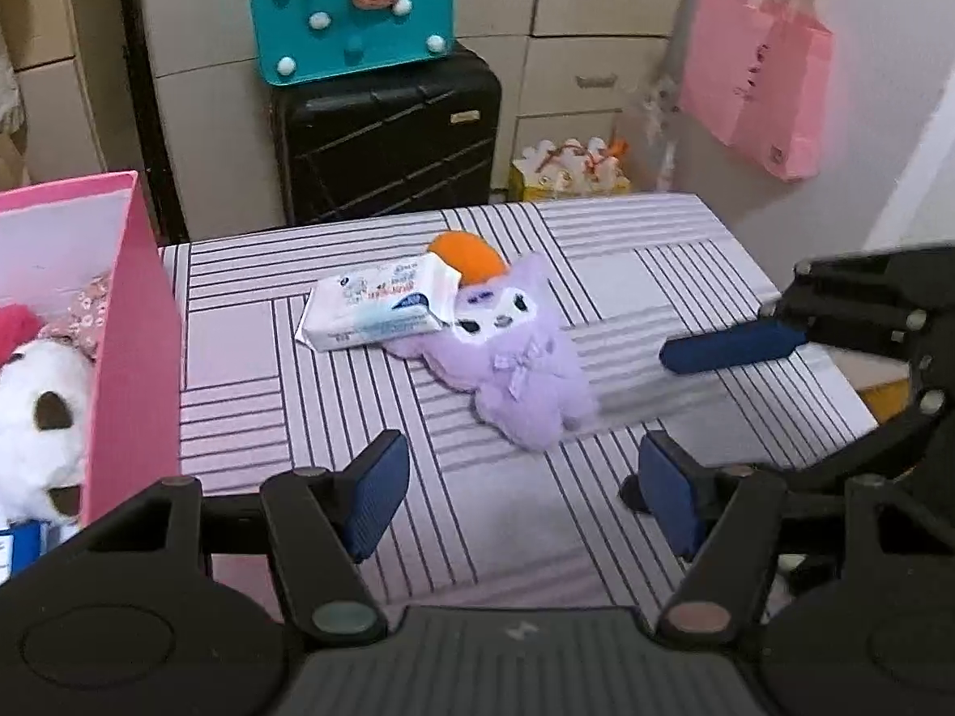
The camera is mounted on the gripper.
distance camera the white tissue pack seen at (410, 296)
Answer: Depth: 30.6 centimetres.
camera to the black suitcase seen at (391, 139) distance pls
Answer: Somewhere near 87.8 centimetres.
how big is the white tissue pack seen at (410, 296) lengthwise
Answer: I'd put the white tissue pack seen at (410, 296) at 9.1 centimetres.
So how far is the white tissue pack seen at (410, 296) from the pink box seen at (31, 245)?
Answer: ~21.5 centimetres
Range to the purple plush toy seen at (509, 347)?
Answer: It's roughly 31.0 centimetres from the lens.
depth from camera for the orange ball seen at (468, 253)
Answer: Its depth is about 35.2 centimetres.
